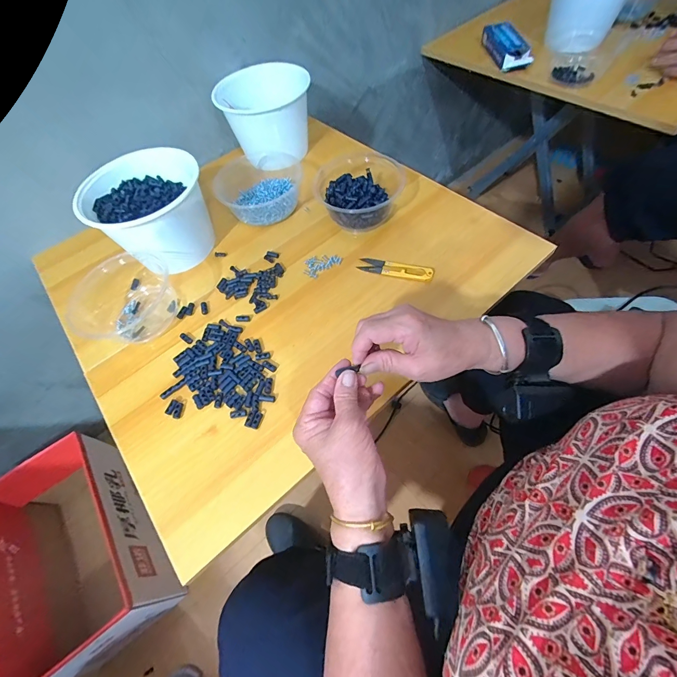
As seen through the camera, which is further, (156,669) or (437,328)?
(156,669)

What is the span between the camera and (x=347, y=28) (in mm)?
612

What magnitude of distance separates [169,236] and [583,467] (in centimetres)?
51.1

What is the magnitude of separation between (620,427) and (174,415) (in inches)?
16.23

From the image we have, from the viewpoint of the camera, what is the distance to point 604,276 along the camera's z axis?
883mm

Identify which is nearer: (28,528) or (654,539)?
(654,539)

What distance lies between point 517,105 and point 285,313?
0.89 m

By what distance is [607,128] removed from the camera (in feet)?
2.22

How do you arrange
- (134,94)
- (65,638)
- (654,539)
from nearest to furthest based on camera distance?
(654,539) → (134,94) → (65,638)

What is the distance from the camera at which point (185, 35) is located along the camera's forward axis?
0.48 m

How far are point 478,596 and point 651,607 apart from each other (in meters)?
0.09

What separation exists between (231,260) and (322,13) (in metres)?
0.47

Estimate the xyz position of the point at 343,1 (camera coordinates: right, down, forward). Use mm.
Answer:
(9, -583, 577)

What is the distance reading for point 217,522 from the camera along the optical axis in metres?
0.33

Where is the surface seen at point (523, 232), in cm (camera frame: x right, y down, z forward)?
(25.7, -14.7, 46.4)

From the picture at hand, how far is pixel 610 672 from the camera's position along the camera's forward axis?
0.14 m

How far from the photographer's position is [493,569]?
0.718 feet

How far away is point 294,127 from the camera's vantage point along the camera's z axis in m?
0.56

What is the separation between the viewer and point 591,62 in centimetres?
54.6

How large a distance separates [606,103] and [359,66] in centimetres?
45.0

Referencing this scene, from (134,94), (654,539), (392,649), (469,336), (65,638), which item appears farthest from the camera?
(65,638)

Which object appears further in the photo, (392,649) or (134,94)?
(134,94)

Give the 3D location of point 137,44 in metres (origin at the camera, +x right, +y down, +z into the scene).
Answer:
(-0.282, -0.411, 0.468)
